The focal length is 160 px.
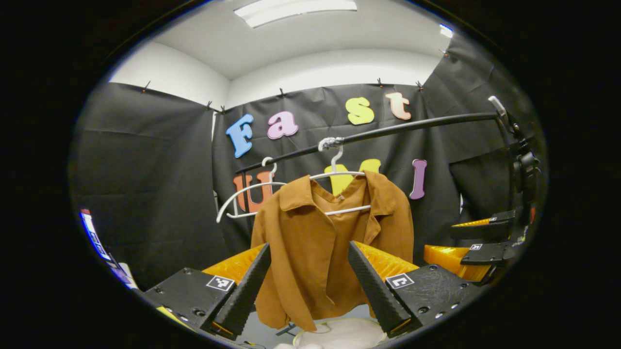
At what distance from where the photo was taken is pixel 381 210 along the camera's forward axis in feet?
1.002

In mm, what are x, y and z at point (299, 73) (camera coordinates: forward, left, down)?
(1172, 101, -1153)

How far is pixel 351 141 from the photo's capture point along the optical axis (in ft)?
1.032

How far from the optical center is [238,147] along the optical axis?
102.5 centimetres

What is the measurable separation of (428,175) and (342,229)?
75.3cm

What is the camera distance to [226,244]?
884 millimetres

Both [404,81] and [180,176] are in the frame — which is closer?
[180,176]

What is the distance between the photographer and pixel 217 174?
98.9cm

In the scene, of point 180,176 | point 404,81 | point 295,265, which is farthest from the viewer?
point 404,81

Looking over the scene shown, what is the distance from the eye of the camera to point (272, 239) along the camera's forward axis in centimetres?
28.4

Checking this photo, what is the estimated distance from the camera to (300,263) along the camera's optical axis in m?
0.309

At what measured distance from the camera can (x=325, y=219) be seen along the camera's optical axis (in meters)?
0.300

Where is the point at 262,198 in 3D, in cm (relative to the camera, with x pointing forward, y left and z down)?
(93.4, 29.8, 14.7)

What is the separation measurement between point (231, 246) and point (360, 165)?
3.443 ft

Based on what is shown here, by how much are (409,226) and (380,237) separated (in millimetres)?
83

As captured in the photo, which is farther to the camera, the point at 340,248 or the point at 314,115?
the point at 314,115

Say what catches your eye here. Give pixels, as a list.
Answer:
- white hanger [334, 171]

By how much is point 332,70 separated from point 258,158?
1.113 meters
